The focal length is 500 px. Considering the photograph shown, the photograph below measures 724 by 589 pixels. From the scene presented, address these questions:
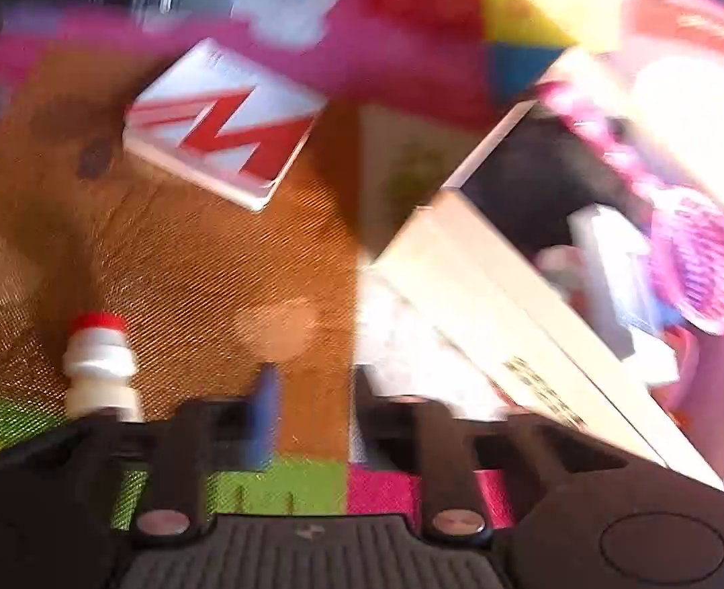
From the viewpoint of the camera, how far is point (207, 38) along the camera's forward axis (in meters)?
0.264

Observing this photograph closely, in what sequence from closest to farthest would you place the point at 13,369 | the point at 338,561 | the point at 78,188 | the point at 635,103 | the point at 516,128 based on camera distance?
the point at 338,561
the point at 13,369
the point at 78,188
the point at 516,128
the point at 635,103

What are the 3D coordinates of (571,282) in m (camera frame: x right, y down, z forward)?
(0.096, -0.004, 0.214)

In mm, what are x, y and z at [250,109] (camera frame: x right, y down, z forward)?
(-56, -95, 239)

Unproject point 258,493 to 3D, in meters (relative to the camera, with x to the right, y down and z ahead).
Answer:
(-0.039, 0.078, 0.182)

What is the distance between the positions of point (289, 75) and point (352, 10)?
9.8 centimetres

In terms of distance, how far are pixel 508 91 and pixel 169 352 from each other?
0.289m

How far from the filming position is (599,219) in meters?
0.210

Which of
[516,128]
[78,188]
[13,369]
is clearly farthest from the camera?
[516,128]

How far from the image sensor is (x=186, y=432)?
80 millimetres

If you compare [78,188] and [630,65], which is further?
[630,65]

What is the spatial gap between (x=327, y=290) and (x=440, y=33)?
23.6 cm

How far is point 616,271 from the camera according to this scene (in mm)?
206

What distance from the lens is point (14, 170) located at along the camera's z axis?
0.192 meters

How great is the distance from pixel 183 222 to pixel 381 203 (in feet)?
0.334

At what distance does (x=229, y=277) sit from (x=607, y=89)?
0.265 m

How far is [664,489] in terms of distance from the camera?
2.42 inches

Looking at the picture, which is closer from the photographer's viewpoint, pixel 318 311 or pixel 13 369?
pixel 13 369

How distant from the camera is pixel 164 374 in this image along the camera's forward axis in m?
0.187

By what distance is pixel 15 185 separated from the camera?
18.9cm

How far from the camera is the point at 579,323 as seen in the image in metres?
0.178

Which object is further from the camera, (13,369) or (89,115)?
(89,115)

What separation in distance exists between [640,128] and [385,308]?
0.218 metres
